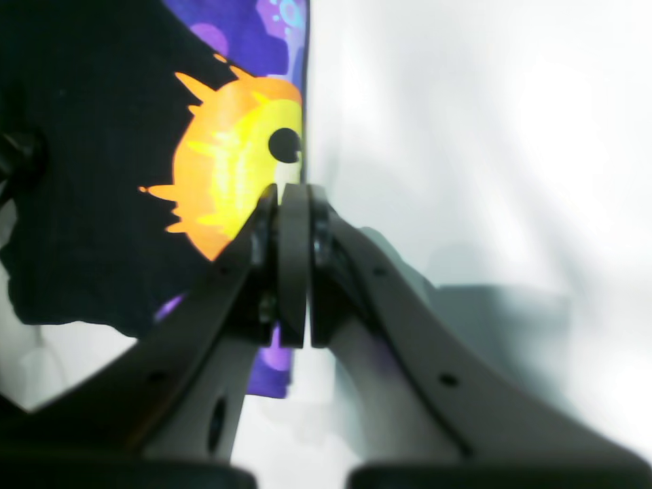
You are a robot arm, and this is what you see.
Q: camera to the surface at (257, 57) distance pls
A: 6.8in
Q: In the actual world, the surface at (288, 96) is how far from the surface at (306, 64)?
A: 0.7in
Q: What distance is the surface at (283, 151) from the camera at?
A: 6.6in
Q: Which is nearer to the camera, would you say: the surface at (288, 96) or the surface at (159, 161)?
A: The surface at (288, 96)
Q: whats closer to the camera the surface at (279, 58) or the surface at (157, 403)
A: The surface at (157, 403)
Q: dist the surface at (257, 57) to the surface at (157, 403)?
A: 6.4in
